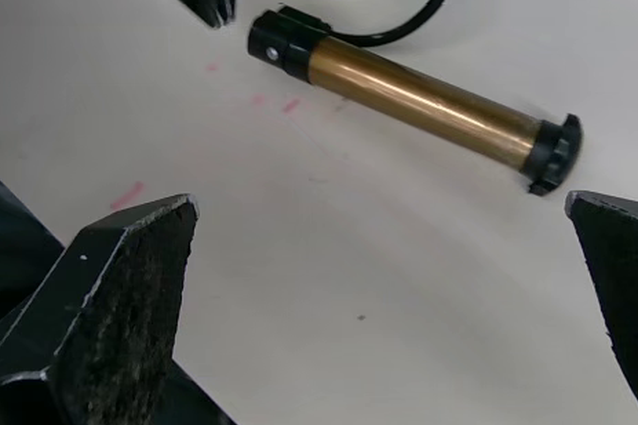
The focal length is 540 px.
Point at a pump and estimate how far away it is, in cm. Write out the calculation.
Position in the image: (420, 101)
Opposite edges: (248, 38), (575, 163)
Size in pixels = √((575 - 248)² + (163 - 38)²) = 350 px
Actual size ≈ 18.6 cm
Distance = focal length × actual size / size in pixels = 540 × 18.6 / 350 = 28.7 cm
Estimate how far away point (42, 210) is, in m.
0.27
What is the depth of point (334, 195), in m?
0.28
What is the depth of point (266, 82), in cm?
31.4
